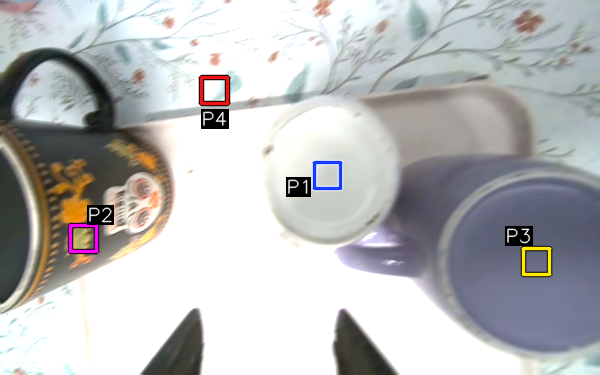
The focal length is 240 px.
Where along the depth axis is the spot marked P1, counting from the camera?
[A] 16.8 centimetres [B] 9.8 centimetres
B
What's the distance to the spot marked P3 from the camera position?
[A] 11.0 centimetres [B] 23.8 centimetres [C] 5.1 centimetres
A
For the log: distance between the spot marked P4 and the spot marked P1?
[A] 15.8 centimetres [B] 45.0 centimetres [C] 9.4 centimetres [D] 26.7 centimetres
A
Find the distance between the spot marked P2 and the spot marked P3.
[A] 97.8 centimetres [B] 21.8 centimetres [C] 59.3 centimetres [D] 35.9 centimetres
B
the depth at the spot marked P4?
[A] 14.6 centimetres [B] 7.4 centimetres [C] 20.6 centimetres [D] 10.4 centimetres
C
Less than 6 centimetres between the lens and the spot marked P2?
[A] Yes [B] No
B
